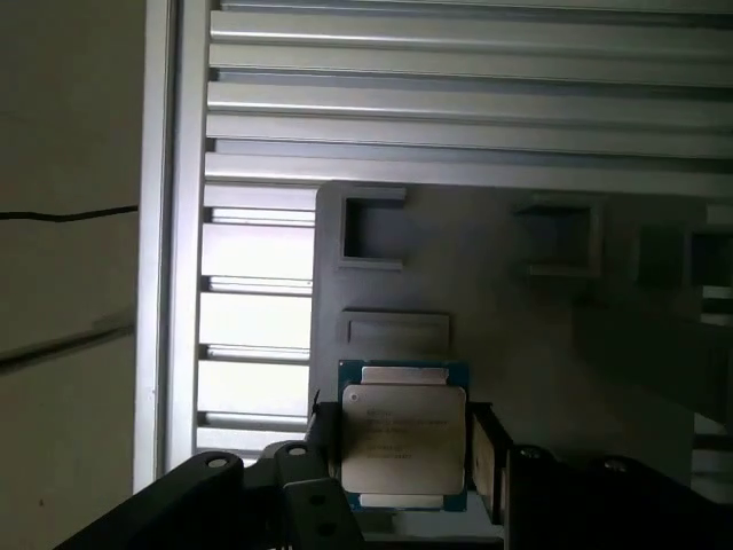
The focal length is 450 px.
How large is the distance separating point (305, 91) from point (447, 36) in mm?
85

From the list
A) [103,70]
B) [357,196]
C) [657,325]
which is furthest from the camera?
[103,70]

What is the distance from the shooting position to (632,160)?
253mm

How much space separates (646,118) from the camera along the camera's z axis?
0.252 meters

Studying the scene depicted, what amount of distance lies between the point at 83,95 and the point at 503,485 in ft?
4.333

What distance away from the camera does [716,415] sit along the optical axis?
138mm

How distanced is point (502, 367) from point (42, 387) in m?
1.268

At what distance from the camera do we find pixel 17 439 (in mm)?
1138

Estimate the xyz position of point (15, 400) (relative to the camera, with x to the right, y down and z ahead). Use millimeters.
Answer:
(-888, 302, 1128)

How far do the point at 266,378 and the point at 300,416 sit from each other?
0.098 feet

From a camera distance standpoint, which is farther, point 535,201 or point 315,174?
point 315,174

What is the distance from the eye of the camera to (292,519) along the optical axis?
0.278 feet

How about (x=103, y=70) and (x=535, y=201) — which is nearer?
(x=535, y=201)

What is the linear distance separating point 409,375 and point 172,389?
16.9 cm

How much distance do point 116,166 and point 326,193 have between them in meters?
1.058

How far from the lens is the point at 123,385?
112.4 cm

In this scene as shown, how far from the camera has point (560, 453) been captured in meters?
0.255

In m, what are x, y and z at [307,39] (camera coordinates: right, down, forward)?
(-0.034, -0.136, 0.254)

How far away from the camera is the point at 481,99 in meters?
0.253

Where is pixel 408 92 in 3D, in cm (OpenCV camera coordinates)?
(2.3, -10.6, 25.4)

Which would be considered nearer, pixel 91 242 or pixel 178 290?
pixel 178 290

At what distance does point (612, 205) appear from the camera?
0.819ft

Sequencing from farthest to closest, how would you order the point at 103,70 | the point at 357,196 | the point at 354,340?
the point at 103,70 > the point at 354,340 > the point at 357,196
